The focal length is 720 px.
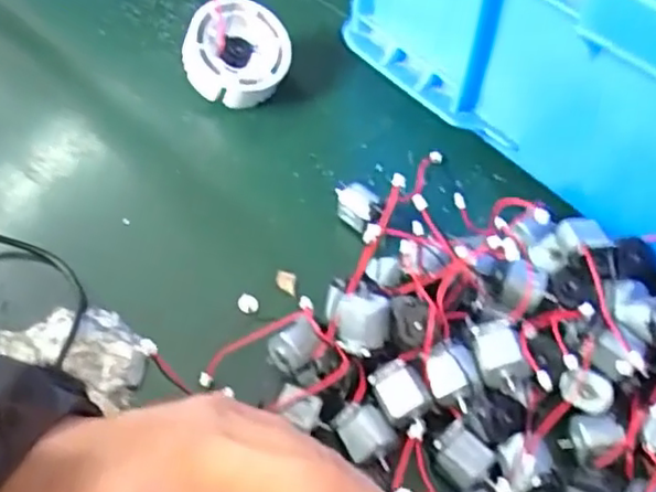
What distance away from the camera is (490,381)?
0.912 feet

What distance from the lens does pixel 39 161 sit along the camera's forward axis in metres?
0.413

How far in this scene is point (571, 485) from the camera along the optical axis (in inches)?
10.44

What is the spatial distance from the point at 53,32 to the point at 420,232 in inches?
11.29

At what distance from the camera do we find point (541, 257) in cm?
32.1

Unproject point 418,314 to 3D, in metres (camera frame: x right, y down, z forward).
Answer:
(0.035, 0.026, 0.275)

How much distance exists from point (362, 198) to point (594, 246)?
4.27 inches

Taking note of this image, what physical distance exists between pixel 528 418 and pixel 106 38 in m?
0.338

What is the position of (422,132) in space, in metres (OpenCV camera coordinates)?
(0.050, -0.060, 0.376)

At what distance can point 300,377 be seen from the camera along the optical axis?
11.71 inches

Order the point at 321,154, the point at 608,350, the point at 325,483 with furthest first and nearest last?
the point at 321,154 → the point at 608,350 → the point at 325,483

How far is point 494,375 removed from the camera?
0.908 ft

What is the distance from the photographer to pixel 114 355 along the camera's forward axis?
31.0 centimetres

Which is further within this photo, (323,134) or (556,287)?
(323,134)

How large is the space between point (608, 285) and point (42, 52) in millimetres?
359

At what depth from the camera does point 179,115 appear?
1.343ft

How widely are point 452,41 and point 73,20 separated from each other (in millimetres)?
249

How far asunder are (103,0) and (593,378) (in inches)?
14.66

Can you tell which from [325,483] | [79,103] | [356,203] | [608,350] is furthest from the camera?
[79,103]

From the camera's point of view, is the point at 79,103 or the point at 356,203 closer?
the point at 356,203

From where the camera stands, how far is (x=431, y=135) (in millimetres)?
374

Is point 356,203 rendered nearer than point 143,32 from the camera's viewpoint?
Yes

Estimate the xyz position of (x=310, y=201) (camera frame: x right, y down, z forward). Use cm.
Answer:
(-0.9, -2.3, 37.0)
